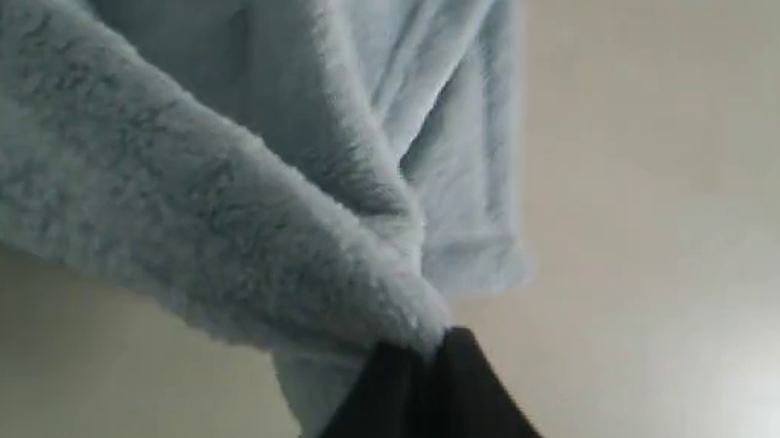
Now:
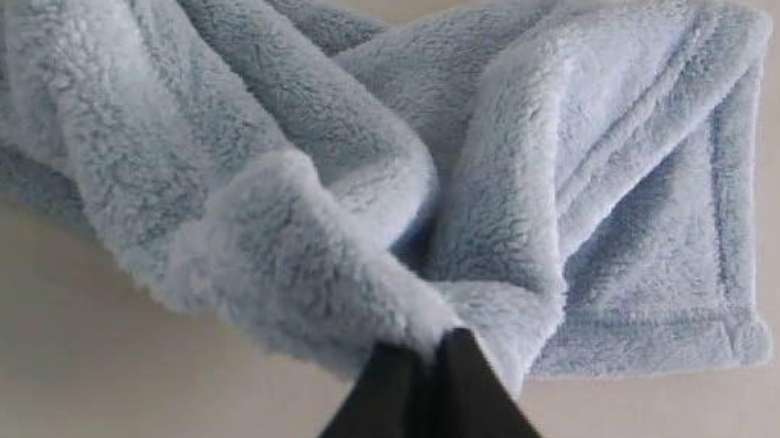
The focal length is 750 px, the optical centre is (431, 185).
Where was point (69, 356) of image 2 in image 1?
out of view
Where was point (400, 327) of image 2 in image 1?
moved
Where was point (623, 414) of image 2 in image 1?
hidden
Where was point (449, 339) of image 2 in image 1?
on the gripper
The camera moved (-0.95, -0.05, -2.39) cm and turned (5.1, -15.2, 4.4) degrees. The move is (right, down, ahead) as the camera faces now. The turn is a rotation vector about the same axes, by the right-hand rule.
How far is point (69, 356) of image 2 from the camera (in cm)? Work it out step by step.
Same point in image 1: out of view, so can't triangulate
Estimated depth ≈ 24.1 cm
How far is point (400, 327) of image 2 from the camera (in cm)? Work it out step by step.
Same point in image 1: it moved, so can't triangulate
Estimated depth ≈ 11.1 cm
